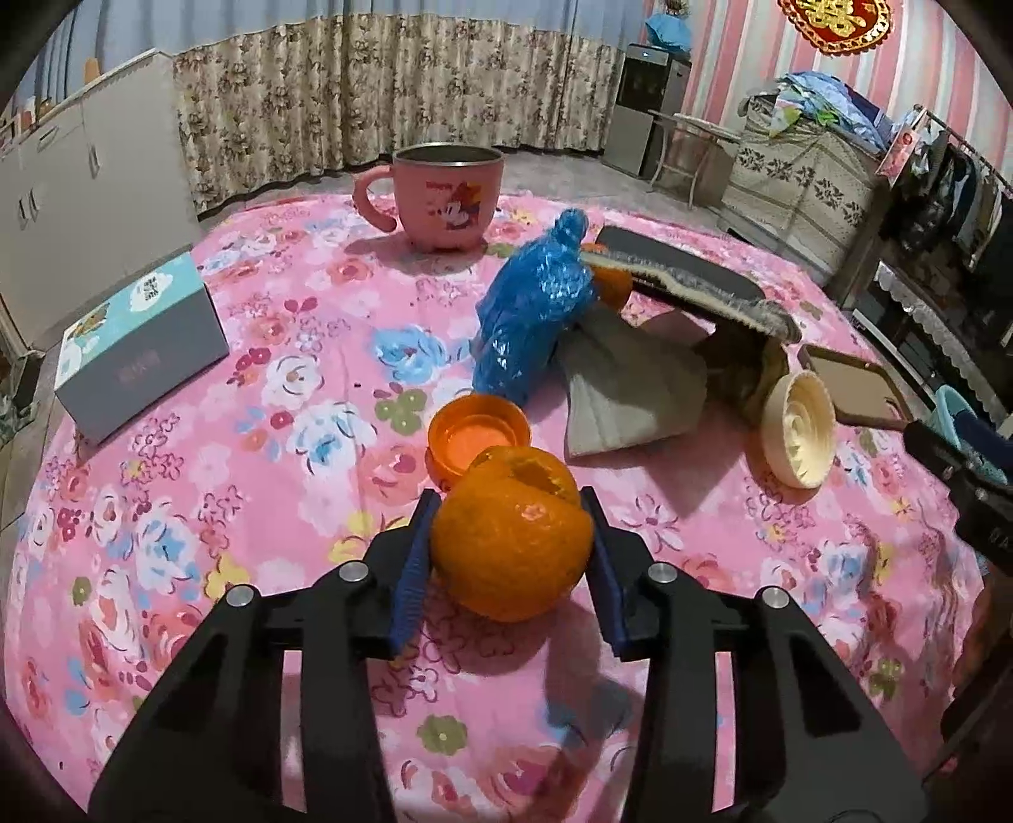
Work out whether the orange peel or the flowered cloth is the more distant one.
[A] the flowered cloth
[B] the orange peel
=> A
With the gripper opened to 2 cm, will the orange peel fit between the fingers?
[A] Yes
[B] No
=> B
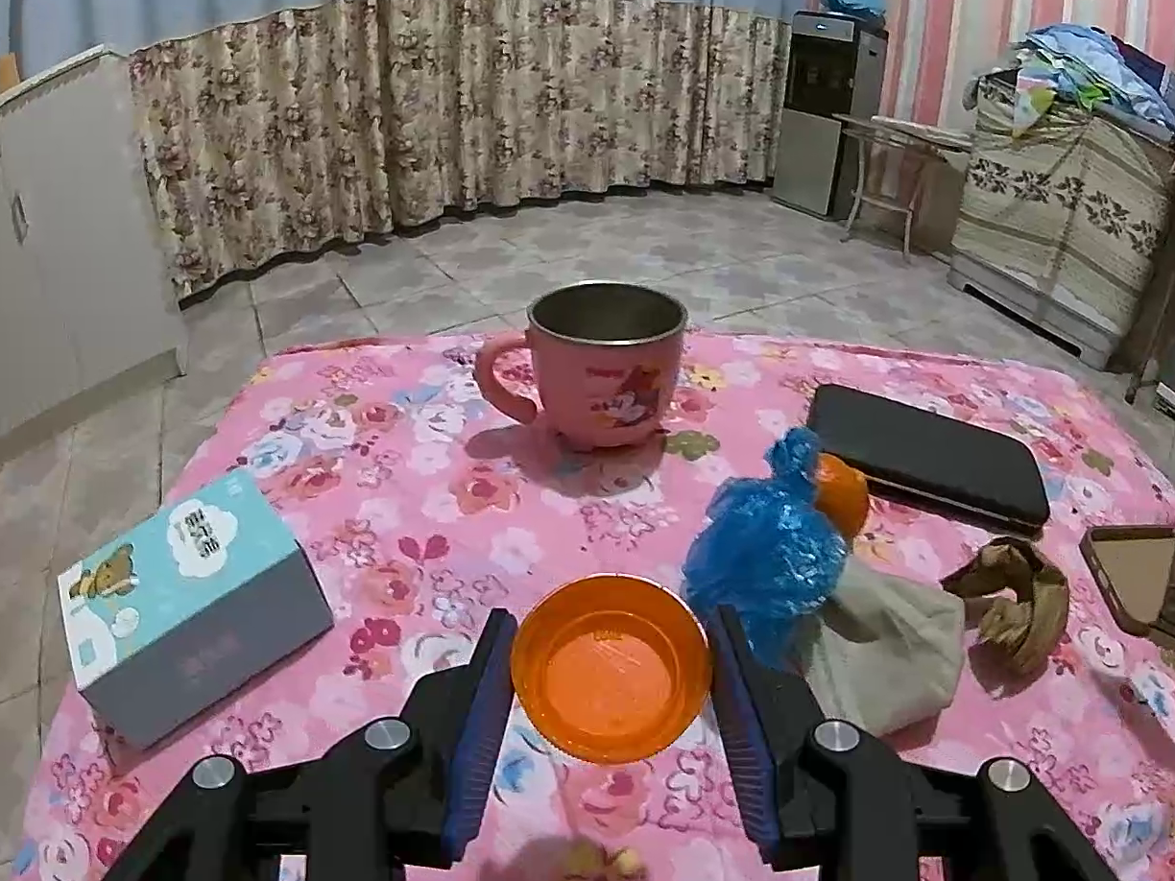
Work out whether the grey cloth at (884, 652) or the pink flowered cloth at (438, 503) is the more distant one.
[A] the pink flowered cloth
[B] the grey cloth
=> A
